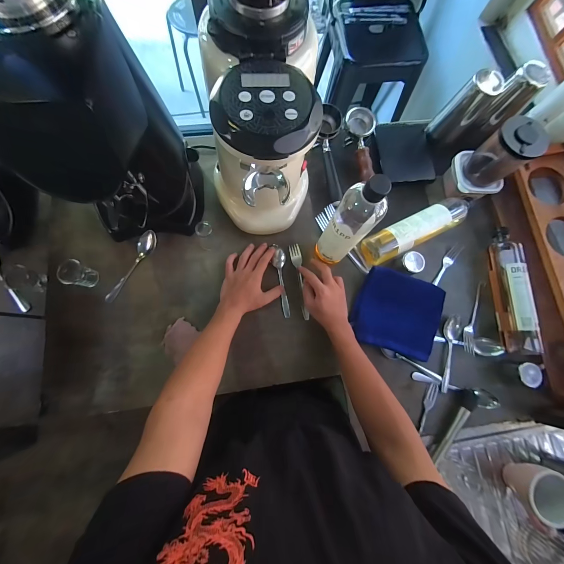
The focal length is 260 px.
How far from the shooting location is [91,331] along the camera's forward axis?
52.9cm

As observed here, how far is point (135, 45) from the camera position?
177.9 cm

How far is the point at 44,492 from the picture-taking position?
1.19m

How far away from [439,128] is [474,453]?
73.8 cm

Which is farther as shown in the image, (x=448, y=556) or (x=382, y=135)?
(x=382, y=135)

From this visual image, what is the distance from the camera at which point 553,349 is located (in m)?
0.56

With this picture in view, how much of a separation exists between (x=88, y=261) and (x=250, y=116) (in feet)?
1.63

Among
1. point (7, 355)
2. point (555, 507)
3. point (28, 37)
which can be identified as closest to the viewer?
point (28, 37)

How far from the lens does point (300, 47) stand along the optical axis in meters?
0.30

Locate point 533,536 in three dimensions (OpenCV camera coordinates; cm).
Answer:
(47.8, 48.5, 49.2)

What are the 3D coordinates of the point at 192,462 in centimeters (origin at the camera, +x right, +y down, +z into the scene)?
(-9.8, 19.7, 28.3)

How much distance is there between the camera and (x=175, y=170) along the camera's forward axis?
509 millimetres

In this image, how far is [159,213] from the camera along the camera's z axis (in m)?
0.53

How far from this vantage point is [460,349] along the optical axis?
57.2cm

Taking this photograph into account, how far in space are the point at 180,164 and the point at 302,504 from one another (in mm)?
552

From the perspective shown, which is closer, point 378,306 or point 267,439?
point 267,439

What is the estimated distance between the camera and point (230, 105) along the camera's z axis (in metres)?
0.25

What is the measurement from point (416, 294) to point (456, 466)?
1.146 feet

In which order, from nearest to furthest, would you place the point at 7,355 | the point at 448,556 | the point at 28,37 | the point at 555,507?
the point at 448,556 → the point at 28,37 → the point at 7,355 → the point at 555,507

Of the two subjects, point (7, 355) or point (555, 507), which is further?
point (555, 507)

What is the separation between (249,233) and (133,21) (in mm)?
2258

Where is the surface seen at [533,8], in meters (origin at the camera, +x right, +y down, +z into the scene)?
(0.688, -0.749, 0.707)

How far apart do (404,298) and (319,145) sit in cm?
41.2
